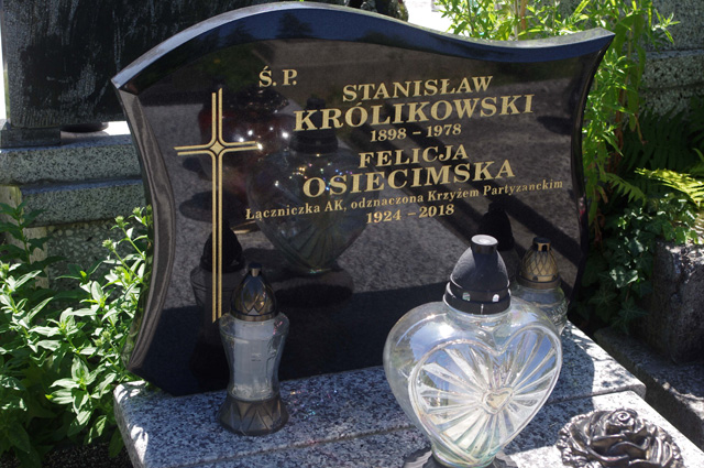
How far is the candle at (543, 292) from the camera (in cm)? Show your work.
Edge pixels: (533, 239), (560, 334)
Physical size: about 15.4 cm
Size in the image = sqrt((560 - 533)^2 + (334 - 239)^2) = 99 px
Focal length: about 1170 px
Distance = focal length * physical size / size in the image = 1170 * 15.4 / 99 = 182.0 cm
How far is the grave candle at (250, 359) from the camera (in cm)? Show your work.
Edge pixels: (253, 262), (253, 435)
Physical size: about 24.6 cm
Size in the image = 435 - 262 = 173 px
Distance = focal length * physical size / size in the image = 1170 * 24.6 / 173 = 166.4 cm
